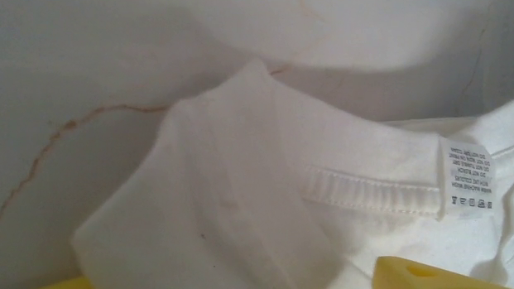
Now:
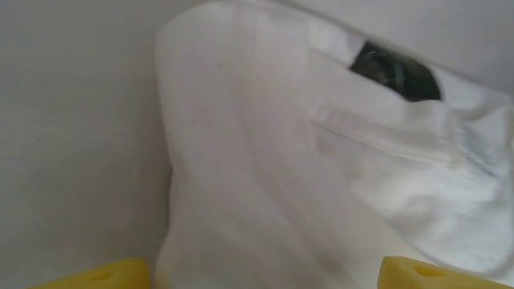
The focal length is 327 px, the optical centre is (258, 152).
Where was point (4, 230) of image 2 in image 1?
out of view
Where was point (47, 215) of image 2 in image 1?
out of view
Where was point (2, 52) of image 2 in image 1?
out of view
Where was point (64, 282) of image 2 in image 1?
on the gripper
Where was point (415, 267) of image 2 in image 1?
on the gripper
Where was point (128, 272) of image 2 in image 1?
on the gripper
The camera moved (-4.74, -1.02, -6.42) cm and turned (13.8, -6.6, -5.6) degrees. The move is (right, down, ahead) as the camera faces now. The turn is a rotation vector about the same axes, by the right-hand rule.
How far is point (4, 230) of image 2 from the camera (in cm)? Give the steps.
Match in image 1: out of view, so can't triangulate
Depth by eye ≈ 9.9 cm
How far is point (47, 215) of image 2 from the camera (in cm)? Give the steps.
Match in image 1: out of view, so can't triangulate
Depth by eye ≈ 10.4 cm
